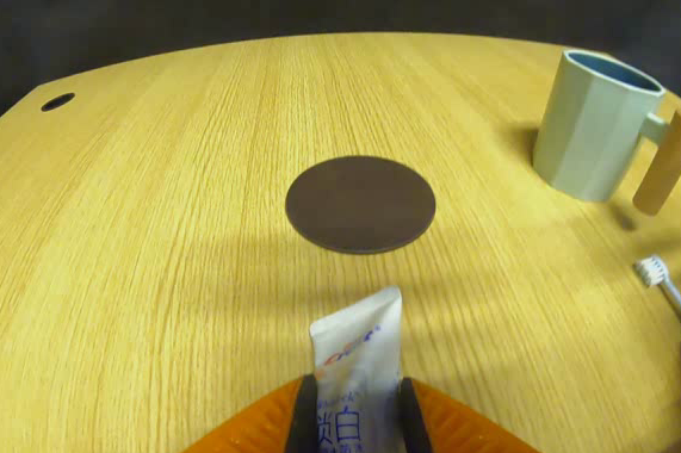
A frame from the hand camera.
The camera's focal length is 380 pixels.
Prompt: Discarding the one that sits higher in the picture, which of the white toothpaste tube or the pale blue cup is kept?
A. the pale blue cup
B. the white toothpaste tube
Response: B. the white toothpaste tube

Prompt: Which vertical edge of the frame is not the closest one to the pale blue cup, left or right?
A. left
B. right
Response: A. left

Prompt: In top-left-origin pixel coordinates, is the y of the white toothpaste tube minus the y of the pale blue cup negative or positive?
A. negative
B. positive
Response: B. positive

Prompt: Working right-to-left across the frame, which of the white toothpaste tube and the pale blue cup gets handled last, the white toothpaste tube or the pale blue cup?
A. the white toothpaste tube
B. the pale blue cup
Response: A. the white toothpaste tube

Prompt: Does the white toothpaste tube miss out on being the less distant of it and the pale blue cup from the lens?
A. yes
B. no
Response: B. no

